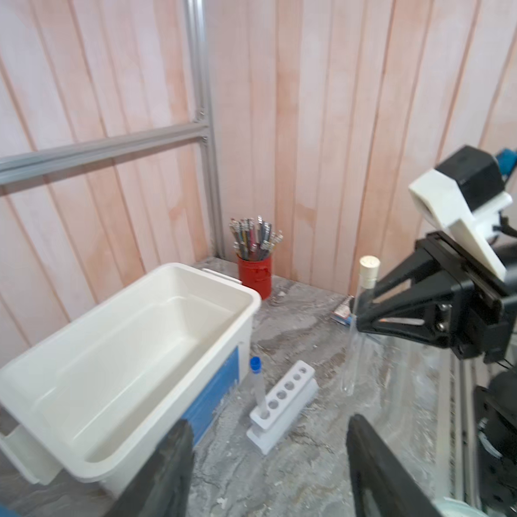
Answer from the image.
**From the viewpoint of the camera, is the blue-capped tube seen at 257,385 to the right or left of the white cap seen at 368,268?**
left

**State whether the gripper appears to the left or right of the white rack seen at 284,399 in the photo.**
left

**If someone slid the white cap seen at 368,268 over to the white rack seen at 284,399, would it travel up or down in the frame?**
down

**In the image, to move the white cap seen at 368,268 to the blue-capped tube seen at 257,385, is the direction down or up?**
down

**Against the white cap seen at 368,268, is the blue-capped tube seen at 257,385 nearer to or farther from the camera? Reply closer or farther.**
farther

